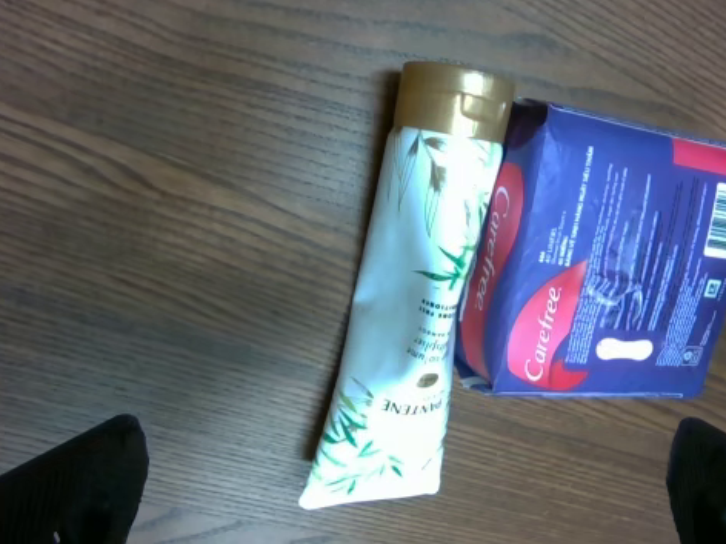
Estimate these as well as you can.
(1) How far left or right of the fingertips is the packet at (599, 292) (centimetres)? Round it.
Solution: Looks like 8 centimetres right.
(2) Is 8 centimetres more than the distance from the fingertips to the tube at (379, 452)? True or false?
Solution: false
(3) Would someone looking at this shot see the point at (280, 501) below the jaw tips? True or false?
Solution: True.
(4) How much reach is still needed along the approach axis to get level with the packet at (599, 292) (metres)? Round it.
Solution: 0.11 metres more.
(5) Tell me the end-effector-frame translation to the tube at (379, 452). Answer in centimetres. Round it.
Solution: The gripper should go 1 centimetre left, 10 centimetres down and 10 centimetres forward.
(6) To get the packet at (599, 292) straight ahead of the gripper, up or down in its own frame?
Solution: Move down.
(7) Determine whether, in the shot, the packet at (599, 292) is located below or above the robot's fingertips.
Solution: In the shot, the packet at (599, 292) is above the robot's fingertips.
